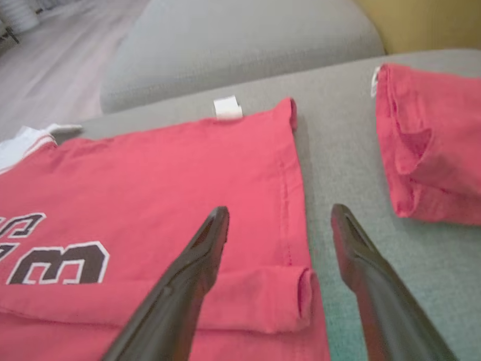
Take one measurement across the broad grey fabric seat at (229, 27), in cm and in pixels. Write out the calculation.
True size ~ 48.9 cm
Opposite edges: (117, 51), (352, 1)
Apparent size = sqrt((352 - 117)**2 + (51 - 1)**2) = 240 px
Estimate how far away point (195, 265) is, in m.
0.077
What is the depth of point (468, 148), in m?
0.151
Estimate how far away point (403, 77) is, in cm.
18.5
